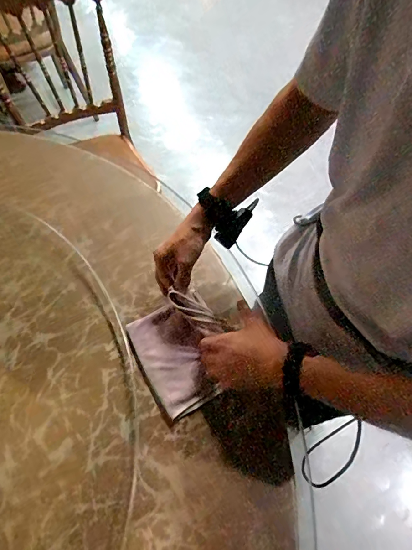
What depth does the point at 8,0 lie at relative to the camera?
1.197 meters

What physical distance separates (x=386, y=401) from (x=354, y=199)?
0.214 meters

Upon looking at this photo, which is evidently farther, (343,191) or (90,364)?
(90,364)

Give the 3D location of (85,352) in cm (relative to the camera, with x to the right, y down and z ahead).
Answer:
(-20.9, 13.5, 62.6)

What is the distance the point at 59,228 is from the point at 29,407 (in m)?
0.361

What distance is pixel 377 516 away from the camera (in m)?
1.199

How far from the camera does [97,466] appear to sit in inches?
21.33

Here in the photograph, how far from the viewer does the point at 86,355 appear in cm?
62.3

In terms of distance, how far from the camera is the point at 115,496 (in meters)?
0.522

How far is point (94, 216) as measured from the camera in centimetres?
78.6

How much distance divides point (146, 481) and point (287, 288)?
37.7 cm

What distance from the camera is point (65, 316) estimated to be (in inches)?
26.03

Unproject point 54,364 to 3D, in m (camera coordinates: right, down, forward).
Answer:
(-0.258, 0.152, 0.616)

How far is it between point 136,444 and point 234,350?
0.711 feet

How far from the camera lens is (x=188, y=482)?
0.531 m

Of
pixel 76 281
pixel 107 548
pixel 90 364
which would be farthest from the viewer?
pixel 76 281

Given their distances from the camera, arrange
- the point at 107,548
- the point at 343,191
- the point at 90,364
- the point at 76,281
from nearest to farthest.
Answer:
1. the point at 343,191
2. the point at 107,548
3. the point at 90,364
4. the point at 76,281

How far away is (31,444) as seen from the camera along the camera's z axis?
556mm

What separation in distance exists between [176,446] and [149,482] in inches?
2.44

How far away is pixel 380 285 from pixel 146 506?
441 mm

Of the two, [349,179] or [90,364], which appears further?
[90,364]

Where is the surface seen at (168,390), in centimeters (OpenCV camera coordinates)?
(-6.0, 18.3, 57.1)

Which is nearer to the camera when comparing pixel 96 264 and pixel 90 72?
pixel 96 264
